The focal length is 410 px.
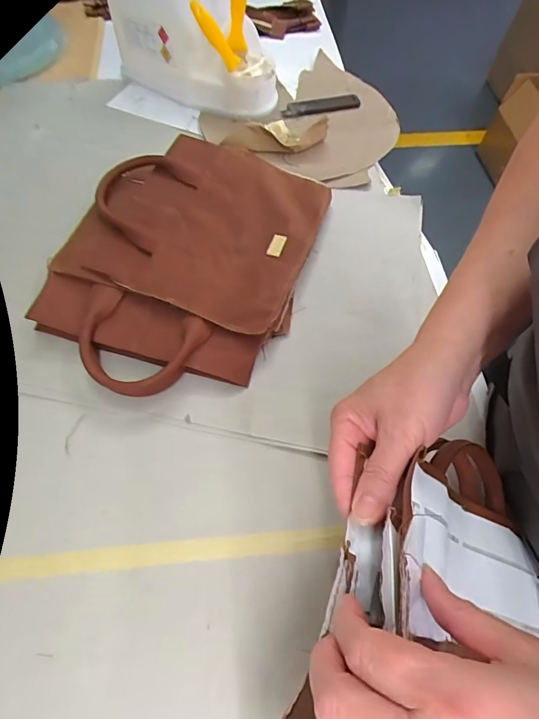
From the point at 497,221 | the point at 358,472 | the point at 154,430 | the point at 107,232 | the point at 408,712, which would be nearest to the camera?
the point at 408,712

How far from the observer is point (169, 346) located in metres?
0.423

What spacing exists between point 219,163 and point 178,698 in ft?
1.760

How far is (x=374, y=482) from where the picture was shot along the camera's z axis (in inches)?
9.56

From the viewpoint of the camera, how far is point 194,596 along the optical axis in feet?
1.129

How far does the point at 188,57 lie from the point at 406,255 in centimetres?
41.6

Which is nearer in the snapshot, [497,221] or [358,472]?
[358,472]

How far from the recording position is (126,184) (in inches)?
20.08

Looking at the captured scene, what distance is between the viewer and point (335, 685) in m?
0.169

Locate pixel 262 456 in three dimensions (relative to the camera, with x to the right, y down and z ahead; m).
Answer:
(-0.007, 0.093, 0.398)

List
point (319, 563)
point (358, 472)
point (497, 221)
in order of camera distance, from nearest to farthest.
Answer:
point (358, 472) → point (497, 221) → point (319, 563)

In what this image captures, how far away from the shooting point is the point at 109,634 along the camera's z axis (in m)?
0.330

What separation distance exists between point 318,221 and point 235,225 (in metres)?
0.103

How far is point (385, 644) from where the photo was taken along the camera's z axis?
174 millimetres

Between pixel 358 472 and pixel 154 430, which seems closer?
pixel 358 472

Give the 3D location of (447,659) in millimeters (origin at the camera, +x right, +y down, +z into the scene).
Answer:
(70, 118, 164)

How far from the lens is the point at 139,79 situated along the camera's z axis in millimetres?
653

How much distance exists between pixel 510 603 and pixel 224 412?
0.921 feet

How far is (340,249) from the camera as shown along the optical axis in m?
0.520

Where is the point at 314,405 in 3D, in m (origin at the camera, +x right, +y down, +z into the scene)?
(0.045, 0.047, 0.419)

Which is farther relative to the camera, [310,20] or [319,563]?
[310,20]

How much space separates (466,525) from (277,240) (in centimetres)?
34.4

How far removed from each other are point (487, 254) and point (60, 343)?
0.405 metres
